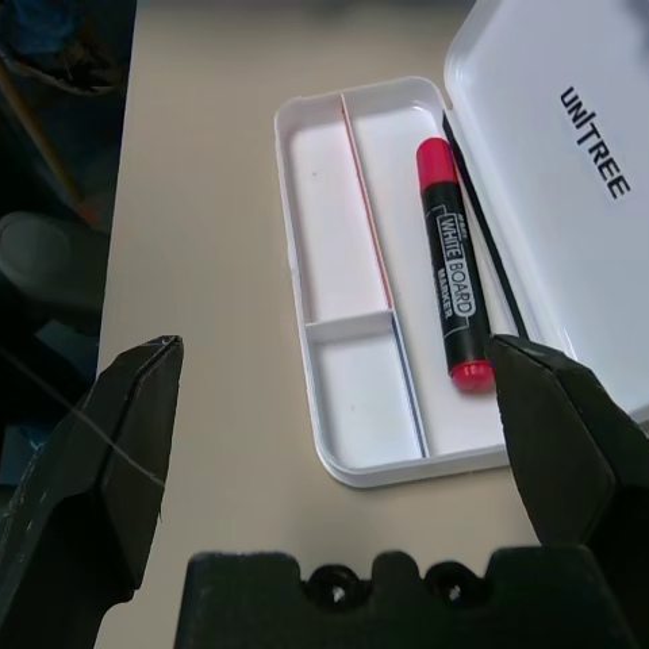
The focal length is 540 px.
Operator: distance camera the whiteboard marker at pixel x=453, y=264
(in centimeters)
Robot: Approx. 21 centimeters
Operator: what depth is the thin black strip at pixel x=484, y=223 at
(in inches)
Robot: Approx. 9 inches
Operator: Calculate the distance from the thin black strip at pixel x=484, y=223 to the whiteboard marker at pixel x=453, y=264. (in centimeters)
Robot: Approx. 3 centimeters
